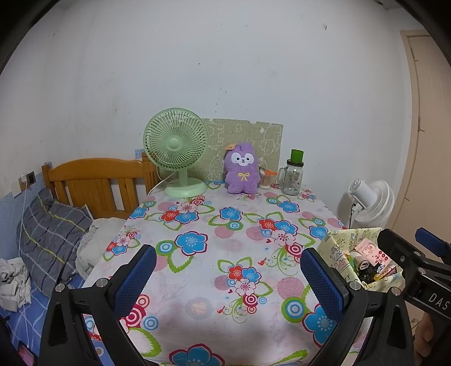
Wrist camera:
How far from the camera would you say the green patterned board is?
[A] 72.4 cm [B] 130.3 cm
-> A
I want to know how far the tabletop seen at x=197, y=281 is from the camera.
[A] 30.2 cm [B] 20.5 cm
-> A
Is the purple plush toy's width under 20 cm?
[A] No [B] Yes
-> B
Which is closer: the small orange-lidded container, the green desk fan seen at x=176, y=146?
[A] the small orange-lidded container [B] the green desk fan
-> B
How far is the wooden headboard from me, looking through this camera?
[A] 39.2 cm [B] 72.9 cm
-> B
